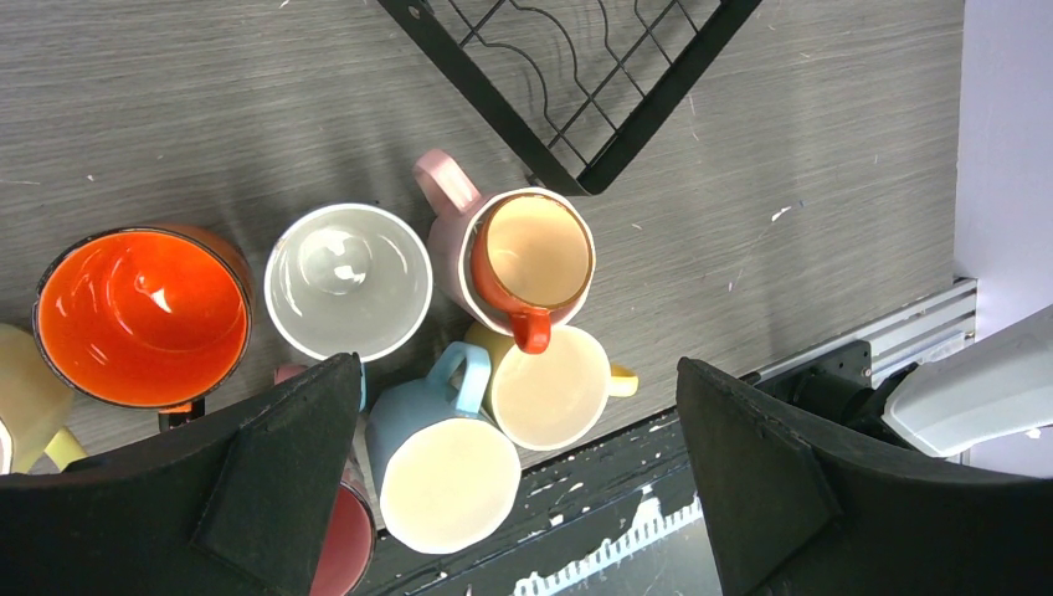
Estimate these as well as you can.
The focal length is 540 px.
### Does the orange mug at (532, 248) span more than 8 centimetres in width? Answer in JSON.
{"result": false}

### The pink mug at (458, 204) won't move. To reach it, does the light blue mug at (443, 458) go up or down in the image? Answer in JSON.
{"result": "up"}

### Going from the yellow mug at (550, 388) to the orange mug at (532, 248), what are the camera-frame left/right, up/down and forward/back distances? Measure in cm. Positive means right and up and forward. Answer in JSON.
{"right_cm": -1.2, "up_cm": 8.1, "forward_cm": -4.7}

